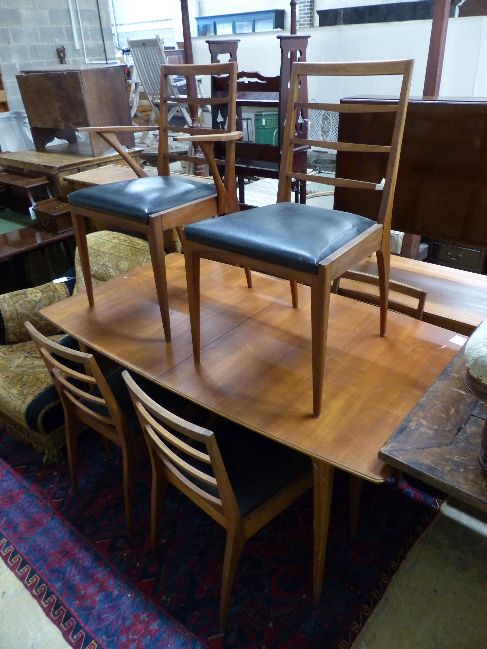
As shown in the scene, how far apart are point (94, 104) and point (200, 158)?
1218 millimetres

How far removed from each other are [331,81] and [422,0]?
1.26m

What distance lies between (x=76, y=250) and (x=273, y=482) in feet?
5.20

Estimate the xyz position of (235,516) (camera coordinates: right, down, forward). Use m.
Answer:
(-0.02, 0.49, 1.19)

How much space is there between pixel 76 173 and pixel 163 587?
2.51 metres

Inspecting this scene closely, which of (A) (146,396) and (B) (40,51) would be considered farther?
(B) (40,51)

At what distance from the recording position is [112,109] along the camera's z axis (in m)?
3.04

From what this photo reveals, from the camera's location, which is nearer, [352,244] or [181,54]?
[352,244]

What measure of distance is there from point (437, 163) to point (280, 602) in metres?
1.71

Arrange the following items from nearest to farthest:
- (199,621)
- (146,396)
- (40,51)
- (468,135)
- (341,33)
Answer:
(146,396)
(199,621)
(468,135)
(40,51)
(341,33)

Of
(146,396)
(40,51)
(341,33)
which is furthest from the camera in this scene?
(341,33)

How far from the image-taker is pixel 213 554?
1.55 meters

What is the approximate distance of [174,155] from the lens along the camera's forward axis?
200 centimetres

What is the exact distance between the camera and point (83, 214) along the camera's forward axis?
70.7 inches

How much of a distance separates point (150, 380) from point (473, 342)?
3.43ft

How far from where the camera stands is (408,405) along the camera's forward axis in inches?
52.4

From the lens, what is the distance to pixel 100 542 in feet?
5.29

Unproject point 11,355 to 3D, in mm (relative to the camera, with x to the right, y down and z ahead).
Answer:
(-1096, 147, 2223)

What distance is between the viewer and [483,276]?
6.77 ft

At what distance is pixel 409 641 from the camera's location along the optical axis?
129cm

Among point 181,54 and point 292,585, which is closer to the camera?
point 292,585

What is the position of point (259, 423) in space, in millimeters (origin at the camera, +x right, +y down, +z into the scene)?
(44, 276, 1308)

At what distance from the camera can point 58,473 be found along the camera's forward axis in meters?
1.93
